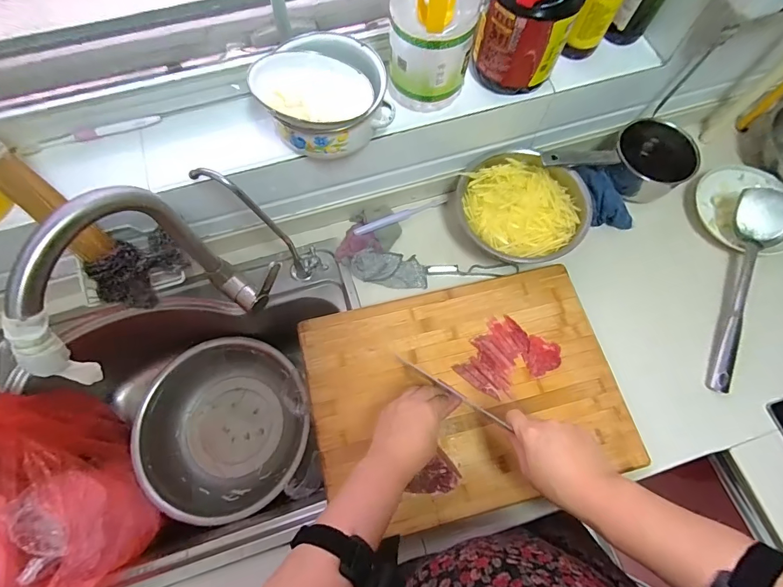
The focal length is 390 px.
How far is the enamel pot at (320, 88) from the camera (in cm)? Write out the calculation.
Opposite edges: (292, 37), (365, 146)
True size ≈ 17.4 cm
Apparent size = √((365 - 292)² + (146 - 37)²) = 131 px
Distance from the camera = focal length × true size / apparent size = 390 × 17.4 / 131 = 51.8 cm
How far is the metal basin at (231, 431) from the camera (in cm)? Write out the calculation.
Opposite edges: (222, 337), (222, 525)
True size ≈ 35.2 cm
Apparent size = 525 - 337 = 188 px
Distance from the camera = focal length × true size / apparent size = 390 × 35.2 / 188 = 73.0 cm
